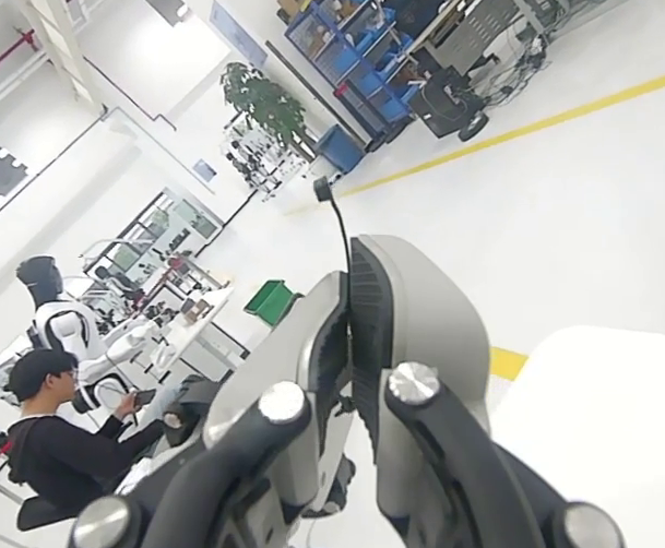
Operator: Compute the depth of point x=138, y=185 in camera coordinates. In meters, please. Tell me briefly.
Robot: I'd say 7.20 m.
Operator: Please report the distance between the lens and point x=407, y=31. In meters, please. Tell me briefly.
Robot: The depth is 4.48 m.
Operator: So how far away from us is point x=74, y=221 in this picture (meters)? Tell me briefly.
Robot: I'd estimate 6.90 m.
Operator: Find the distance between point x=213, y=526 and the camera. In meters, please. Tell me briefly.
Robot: Close to 0.07 m.
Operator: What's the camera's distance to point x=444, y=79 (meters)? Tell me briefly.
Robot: Its depth is about 3.65 m.
